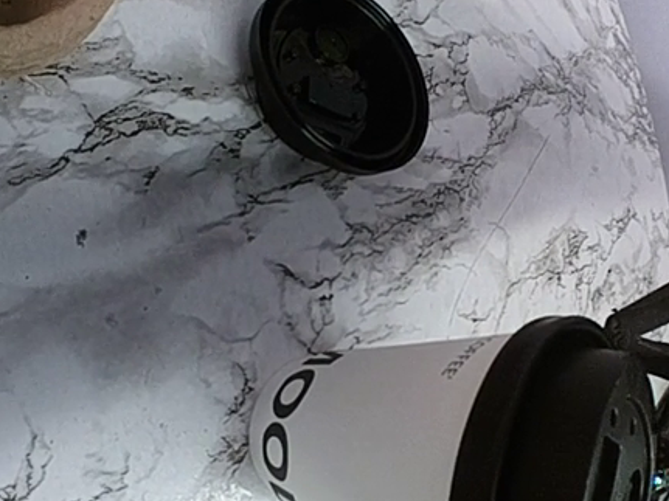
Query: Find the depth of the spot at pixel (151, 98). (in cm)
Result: Estimated at 17.2 centimetres.
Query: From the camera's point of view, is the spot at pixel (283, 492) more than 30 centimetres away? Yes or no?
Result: no
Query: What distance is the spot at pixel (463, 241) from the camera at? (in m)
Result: Its depth is about 0.273 metres.
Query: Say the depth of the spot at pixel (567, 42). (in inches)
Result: 16.1 inches or so.
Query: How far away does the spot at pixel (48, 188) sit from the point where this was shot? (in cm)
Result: Close to 14.7 centimetres.
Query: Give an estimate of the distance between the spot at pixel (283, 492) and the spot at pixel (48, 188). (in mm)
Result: Around 123 millimetres, point to point.
